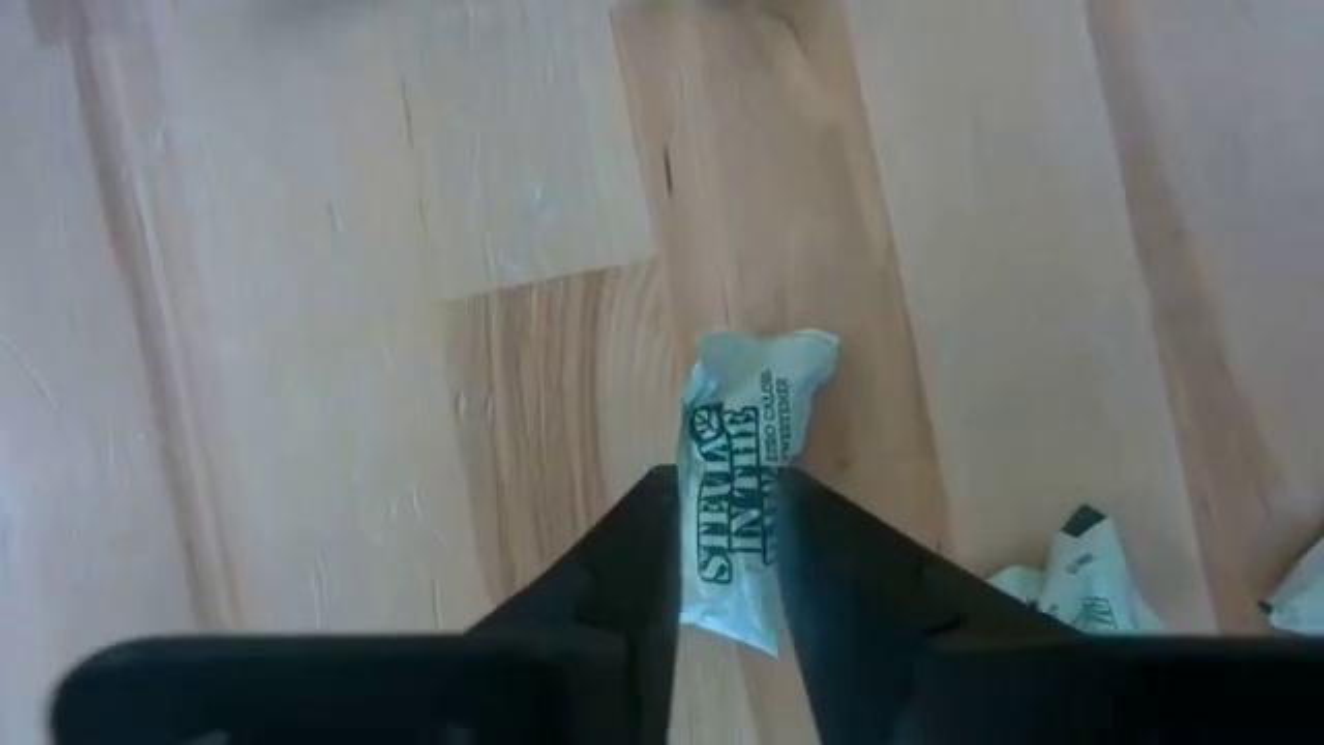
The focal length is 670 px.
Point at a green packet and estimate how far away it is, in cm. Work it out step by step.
Pixel: (756, 379)
Opposite edges: (708, 628), (767, 340)
Size in the image = sqrt((767 - 708)^2 + (628 - 340)^2) = 294 px
Physical size: about 4.9 cm
Depth = focal length * physical size / size in the image = 670 * 4.9 / 294 = 11.2 cm
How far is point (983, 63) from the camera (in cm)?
12.3
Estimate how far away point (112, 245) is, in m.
0.127
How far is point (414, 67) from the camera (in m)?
0.126
